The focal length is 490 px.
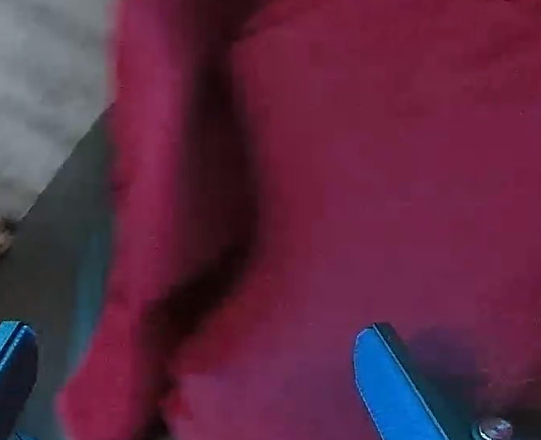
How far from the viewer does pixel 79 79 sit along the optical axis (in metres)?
0.626

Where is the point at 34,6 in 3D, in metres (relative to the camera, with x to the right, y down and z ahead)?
(-0.291, -0.269, 0.529)

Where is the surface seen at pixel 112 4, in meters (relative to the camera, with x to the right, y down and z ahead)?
(-0.189, -0.265, 0.544)

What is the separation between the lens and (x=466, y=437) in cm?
7.4

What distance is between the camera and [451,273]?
125 mm

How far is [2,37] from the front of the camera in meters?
0.553

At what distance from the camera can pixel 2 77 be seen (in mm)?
603

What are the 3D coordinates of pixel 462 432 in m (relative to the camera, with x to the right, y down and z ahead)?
(0.034, 0.036, 0.075)

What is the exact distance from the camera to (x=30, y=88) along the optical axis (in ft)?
2.056

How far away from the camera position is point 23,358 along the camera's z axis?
0.097 metres

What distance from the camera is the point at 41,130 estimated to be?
0.688 meters
